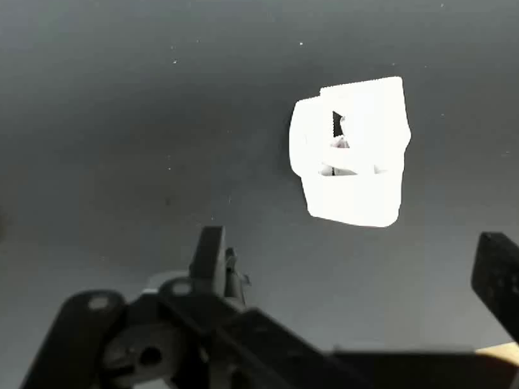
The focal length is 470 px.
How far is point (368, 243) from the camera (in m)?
0.59
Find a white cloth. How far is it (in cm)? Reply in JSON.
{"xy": [376, 193], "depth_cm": 45.8}
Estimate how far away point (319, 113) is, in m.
0.48
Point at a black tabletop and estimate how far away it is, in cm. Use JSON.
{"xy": [110, 107], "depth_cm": 44.7}
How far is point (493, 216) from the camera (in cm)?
60.5
